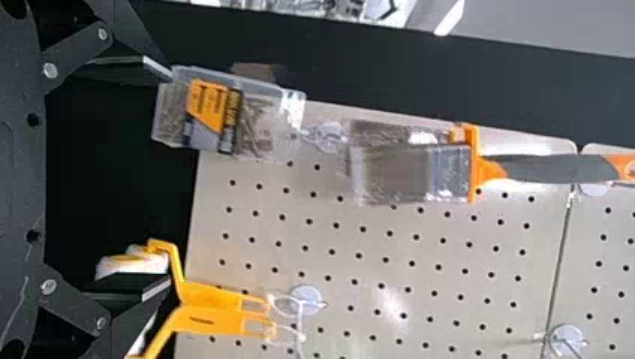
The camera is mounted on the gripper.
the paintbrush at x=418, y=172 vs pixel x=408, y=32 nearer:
The paintbrush at x=418, y=172.
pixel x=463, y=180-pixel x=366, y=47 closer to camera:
Pixel x=463, y=180.
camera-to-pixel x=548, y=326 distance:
35.0 cm.
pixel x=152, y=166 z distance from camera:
36.2 cm.
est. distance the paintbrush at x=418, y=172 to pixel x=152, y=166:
28.6 cm.
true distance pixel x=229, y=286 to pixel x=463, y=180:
26.0 cm.
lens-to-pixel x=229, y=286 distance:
35.2 cm.
